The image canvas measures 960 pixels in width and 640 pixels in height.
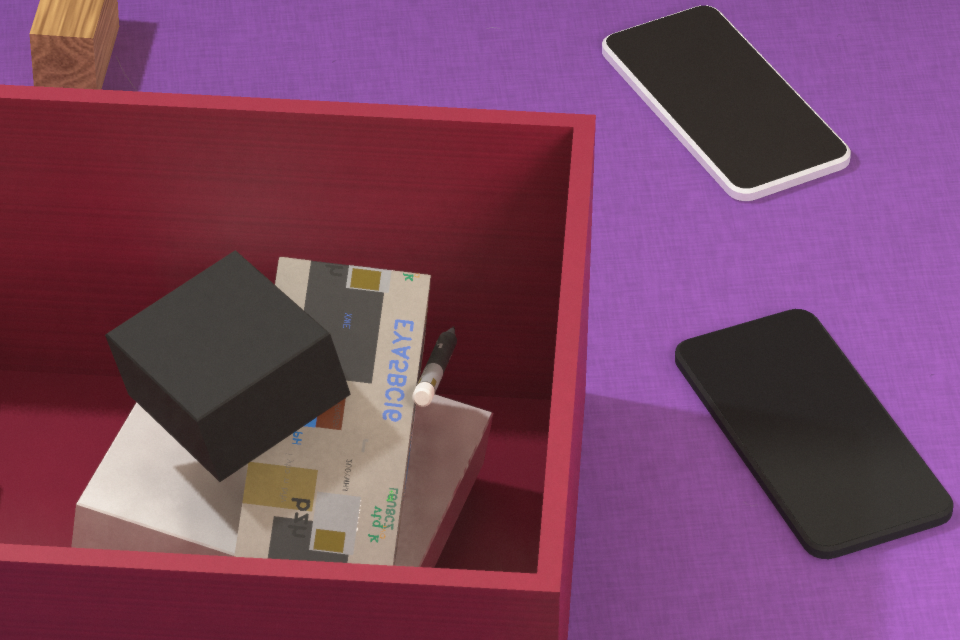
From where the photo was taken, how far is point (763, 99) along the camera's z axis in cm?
203.4

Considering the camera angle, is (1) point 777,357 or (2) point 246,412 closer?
(2) point 246,412

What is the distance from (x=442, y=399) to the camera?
1800 millimetres

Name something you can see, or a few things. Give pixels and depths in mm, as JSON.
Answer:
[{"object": "pen", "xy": [435, 368], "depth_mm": 1715}, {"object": "box", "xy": [228, 365], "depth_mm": 1668}]

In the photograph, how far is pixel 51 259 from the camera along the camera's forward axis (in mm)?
1832

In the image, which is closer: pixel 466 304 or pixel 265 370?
pixel 265 370

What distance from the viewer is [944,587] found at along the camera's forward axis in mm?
1782

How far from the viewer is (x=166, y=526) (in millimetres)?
1710

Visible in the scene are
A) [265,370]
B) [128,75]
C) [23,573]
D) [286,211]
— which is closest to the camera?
[23,573]

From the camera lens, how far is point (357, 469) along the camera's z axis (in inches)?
66.18

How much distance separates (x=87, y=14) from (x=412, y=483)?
1.300ft

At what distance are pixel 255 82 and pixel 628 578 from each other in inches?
15.97

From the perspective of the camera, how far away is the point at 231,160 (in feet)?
5.854

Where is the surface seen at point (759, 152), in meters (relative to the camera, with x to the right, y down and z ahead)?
(0.142, -0.085, 2.001)

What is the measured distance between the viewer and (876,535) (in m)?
1.797

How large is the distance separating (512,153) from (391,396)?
14.1cm

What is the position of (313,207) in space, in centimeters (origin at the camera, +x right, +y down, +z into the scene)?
(-7.6, -5.2, 180.0)

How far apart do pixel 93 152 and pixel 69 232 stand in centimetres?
5.1
